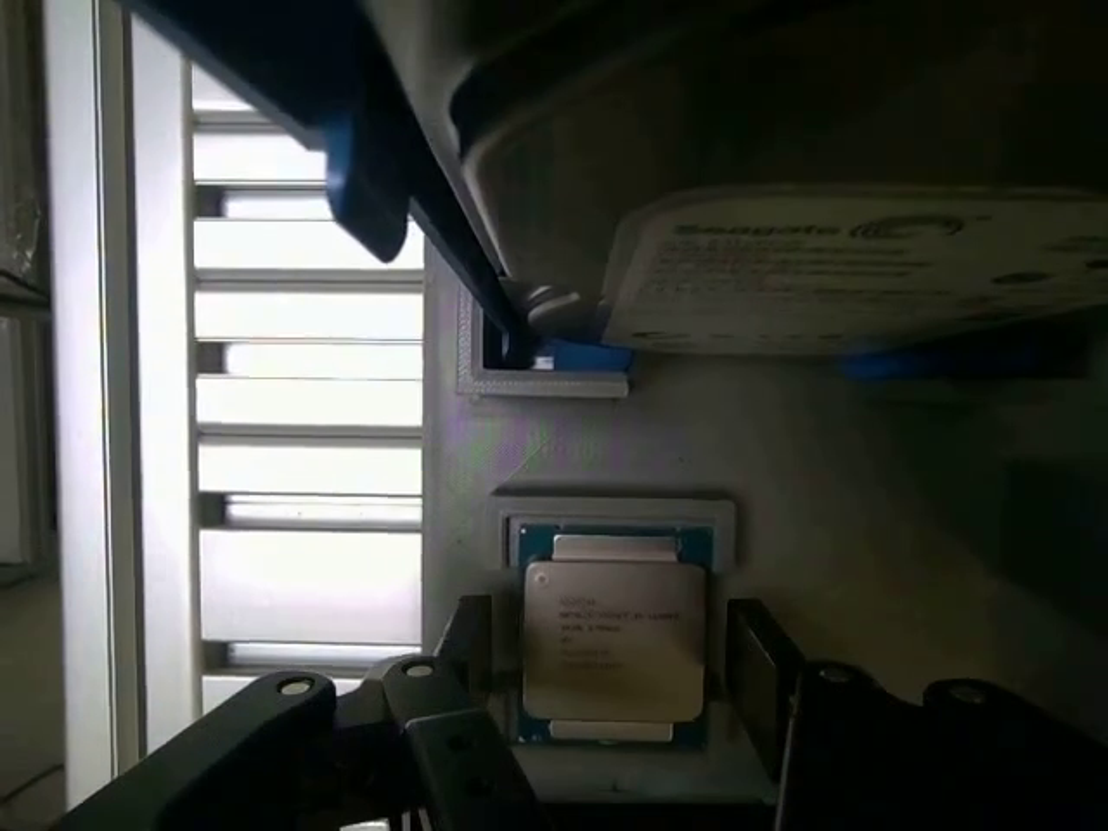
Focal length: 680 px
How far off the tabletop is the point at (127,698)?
Around 0 inches.
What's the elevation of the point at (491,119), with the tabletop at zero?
Around 5 inches.
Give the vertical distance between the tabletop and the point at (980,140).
Around 5 inches.
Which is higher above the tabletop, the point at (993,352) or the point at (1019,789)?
The point at (1019,789).
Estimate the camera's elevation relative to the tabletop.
Around 7 inches.
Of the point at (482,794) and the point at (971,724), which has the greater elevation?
The point at (482,794).
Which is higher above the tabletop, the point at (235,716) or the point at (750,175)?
The point at (750,175).
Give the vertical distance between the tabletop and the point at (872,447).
Around 0 inches.
